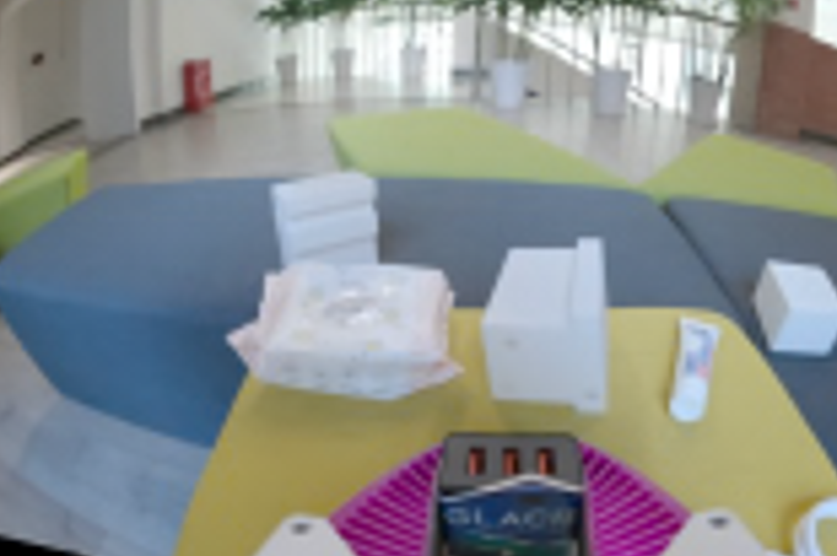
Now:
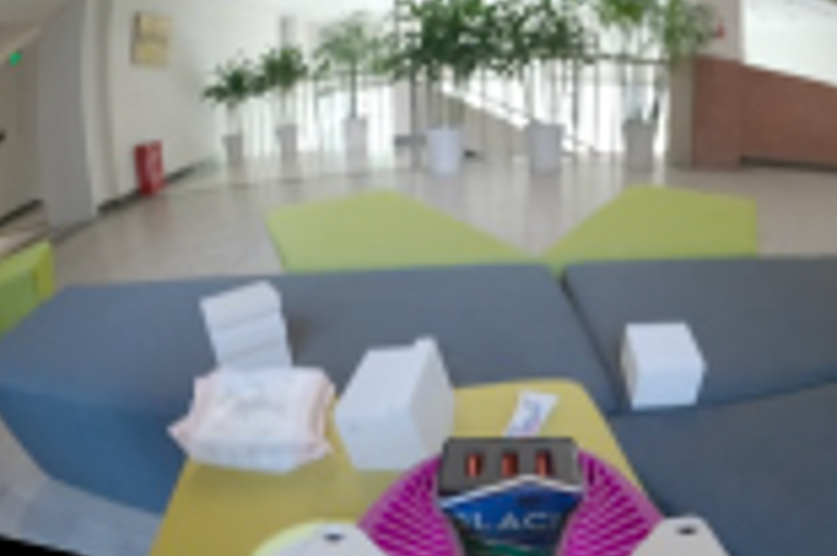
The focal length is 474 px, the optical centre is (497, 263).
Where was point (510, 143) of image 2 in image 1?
[572, 86]
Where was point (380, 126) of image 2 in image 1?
[439, 58]
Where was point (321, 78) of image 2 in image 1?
[380, 6]
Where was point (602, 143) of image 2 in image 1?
[666, 96]
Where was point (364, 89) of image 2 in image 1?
[424, 20]
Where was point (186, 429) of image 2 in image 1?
[253, 338]
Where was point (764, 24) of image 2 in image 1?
[831, 4]
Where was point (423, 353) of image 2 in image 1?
[591, 255]
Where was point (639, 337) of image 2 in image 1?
[784, 274]
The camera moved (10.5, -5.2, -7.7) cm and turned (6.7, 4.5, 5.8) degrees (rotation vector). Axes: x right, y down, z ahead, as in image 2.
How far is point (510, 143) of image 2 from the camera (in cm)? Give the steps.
Match in image 1: (572, 86)
Lens distortion: too large to triangulate
Depth by eye: about 476.7 cm
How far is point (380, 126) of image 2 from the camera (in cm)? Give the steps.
Match in image 1: (439, 58)
Lens distortion: too large to triangulate
Depth by eye: about 571.6 cm
